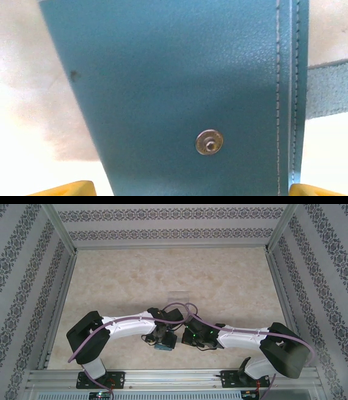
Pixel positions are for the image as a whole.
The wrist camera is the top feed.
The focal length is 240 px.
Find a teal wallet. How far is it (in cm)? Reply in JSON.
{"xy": [182, 80], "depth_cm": 6.9}
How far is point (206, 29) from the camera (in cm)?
6.3
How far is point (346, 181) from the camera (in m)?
0.116
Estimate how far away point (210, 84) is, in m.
0.069
